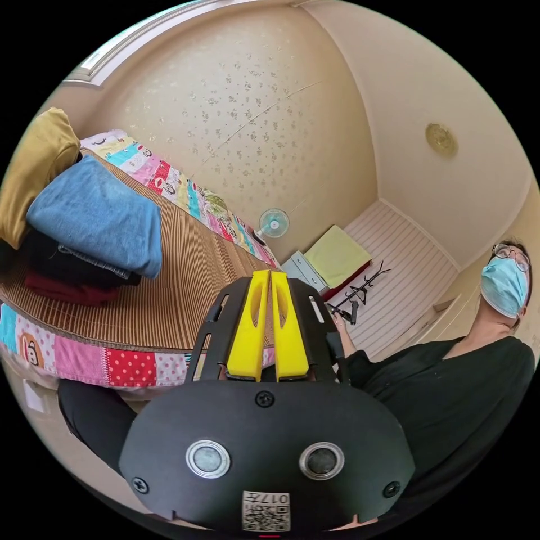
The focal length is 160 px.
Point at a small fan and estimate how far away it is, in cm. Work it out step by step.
Pixel: (274, 224)
Edge pixels: (265, 210), (275, 237)
Size in the image = √((275 − 265)² + (237 − 210)²) = 29 px
Actual size ≈ 43.0 cm
Depth = focal length × actual size / size in the image = 160 × 43.0 / 29 = 237.2 cm
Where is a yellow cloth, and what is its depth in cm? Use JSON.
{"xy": [334, 256], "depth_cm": 319.7}
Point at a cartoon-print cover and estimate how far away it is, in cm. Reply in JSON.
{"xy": [158, 372], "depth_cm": 31.1}
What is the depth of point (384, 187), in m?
2.85
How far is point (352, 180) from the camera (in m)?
2.64
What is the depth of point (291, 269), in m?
3.38
